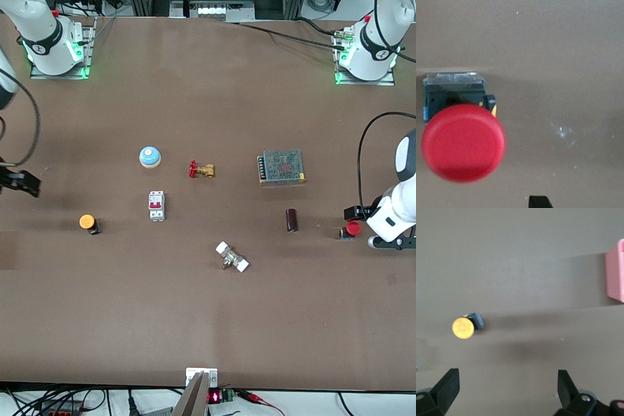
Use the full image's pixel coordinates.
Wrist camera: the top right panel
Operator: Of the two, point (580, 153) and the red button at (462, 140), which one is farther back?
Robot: point (580, 153)
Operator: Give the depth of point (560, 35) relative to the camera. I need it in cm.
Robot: 24.2 centimeters
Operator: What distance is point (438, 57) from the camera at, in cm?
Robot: 22.7 centimeters
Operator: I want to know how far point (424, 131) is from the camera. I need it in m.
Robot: 0.165 meters
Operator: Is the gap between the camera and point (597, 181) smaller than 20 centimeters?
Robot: no
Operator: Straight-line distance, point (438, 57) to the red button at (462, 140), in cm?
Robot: 7.8 centimeters
